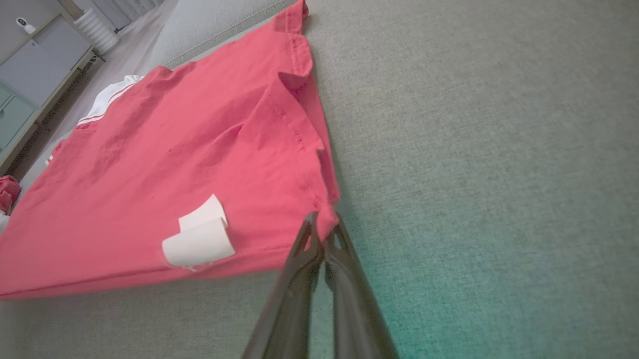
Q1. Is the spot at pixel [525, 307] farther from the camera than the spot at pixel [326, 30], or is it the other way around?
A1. The spot at pixel [326, 30]

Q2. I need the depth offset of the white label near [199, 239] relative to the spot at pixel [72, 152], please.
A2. -19.1 centimeters

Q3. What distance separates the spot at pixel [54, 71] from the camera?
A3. 193.5 centimeters

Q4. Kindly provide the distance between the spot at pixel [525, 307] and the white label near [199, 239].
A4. 15.2 centimeters

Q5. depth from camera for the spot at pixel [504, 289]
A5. 11.1 centimeters

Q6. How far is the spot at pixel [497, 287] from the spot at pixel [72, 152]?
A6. 46.5 centimeters

